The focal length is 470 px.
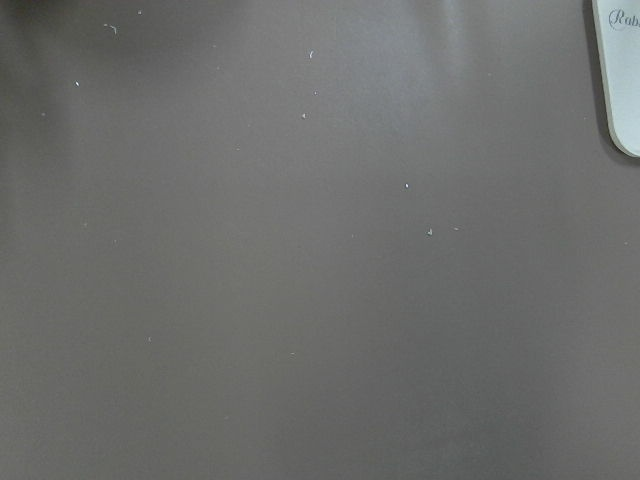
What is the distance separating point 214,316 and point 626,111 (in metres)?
0.497

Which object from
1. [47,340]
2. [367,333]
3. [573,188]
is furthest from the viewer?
[573,188]

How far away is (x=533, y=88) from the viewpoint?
0.493 m

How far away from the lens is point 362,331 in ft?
1.315

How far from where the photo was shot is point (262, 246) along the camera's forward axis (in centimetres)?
38.5

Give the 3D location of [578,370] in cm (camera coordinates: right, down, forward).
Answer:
(25.7, 12.7, 46.2)

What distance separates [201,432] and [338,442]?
0.363ft

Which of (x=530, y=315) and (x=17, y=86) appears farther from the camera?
(x=530, y=315)

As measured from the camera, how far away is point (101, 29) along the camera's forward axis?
0.370m

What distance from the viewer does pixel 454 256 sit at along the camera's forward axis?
1.435 ft

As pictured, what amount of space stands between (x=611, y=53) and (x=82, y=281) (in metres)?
0.590

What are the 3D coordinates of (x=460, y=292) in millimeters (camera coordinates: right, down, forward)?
(131, 46, 434)

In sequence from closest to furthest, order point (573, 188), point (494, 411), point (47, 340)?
1. point (47, 340)
2. point (494, 411)
3. point (573, 188)

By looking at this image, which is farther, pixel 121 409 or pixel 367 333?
pixel 367 333

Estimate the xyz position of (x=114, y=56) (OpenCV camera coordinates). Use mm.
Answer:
(-164, -149, 370)

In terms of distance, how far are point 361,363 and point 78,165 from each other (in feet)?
0.903

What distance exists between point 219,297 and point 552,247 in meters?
0.334

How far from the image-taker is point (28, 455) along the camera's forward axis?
1.042 ft

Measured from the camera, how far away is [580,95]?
0.512 metres

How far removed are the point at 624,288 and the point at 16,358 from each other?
22.15 inches

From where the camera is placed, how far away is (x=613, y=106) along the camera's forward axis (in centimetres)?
51.4

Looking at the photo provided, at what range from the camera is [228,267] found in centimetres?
37.5

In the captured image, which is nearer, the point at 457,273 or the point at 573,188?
the point at 457,273
